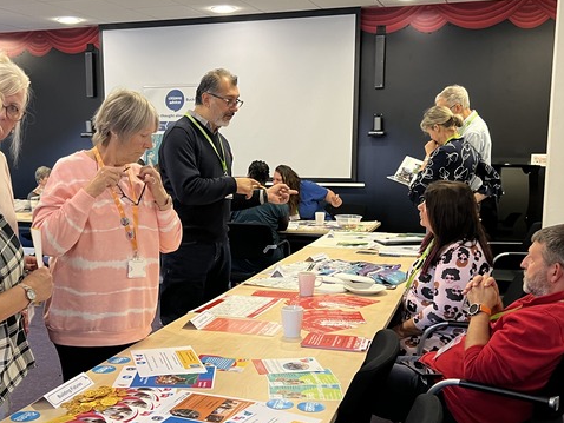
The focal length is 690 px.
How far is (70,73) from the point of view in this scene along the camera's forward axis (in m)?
9.05

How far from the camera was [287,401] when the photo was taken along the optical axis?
177cm

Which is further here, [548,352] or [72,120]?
[72,120]

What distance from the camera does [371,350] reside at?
6.49 ft

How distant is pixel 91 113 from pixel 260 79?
7.95ft

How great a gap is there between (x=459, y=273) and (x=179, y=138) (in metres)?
1.34

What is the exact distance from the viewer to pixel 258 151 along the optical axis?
27.6 feet

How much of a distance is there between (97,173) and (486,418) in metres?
1.52

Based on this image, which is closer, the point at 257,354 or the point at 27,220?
the point at 257,354

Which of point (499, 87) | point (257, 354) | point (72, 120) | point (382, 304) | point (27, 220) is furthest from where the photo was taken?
point (72, 120)

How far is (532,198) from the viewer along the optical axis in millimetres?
6945

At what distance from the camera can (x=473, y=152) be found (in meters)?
4.41

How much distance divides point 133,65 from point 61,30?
45.7 inches

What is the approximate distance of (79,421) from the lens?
1601 millimetres

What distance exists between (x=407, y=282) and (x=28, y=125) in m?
7.43

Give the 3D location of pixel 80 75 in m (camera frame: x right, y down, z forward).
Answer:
(-2.66, -1.79, 9.03)

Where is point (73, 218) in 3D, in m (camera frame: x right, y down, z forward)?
(-0.63, 0.02, 2.04)

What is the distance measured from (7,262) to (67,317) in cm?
62

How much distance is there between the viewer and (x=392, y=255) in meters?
4.08

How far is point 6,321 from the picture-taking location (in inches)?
62.3

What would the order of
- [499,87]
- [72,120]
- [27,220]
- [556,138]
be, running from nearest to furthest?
[556,138]
[27,220]
[499,87]
[72,120]

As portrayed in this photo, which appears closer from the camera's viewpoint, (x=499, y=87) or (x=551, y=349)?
(x=551, y=349)

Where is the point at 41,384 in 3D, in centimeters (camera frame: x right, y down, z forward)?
(-144, 104, 397)
